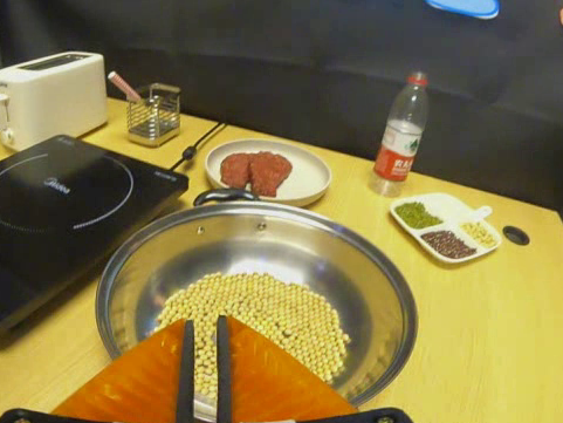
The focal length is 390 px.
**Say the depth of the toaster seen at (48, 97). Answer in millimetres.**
516 millimetres.

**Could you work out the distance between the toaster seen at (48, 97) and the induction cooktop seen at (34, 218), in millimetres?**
315 millimetres.

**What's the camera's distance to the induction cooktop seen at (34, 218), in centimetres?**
34 centimetres.

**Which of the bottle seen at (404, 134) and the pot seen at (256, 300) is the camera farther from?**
The bottle.

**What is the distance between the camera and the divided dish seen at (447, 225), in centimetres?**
52 centimetres.

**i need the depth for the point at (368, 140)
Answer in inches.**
28 inches.

